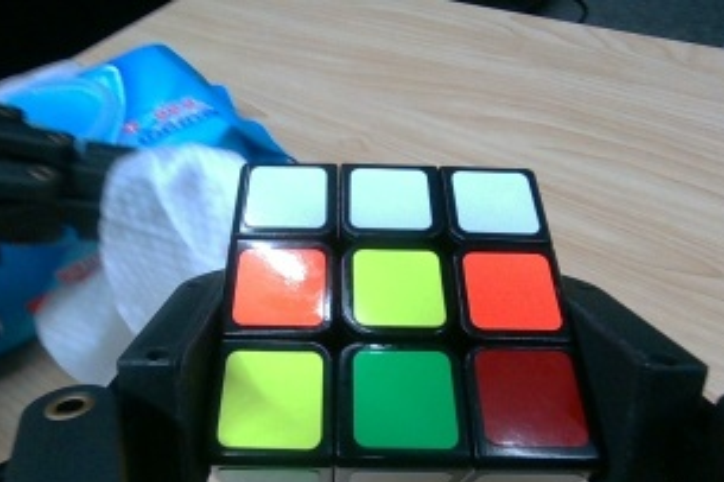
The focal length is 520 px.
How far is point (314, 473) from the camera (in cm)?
6.5
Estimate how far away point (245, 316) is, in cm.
7.3
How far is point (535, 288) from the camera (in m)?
0.075
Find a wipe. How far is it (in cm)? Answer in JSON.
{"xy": [167, 236], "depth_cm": 14.0}
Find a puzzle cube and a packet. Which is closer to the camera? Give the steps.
Puzzle cube: at (397, 319), depth ~ 7.2 cm
Packet: at (138, 103), depth ~ 25.2 cm
Comparison: 7.2 < 25.2
Closer: puzzle cube
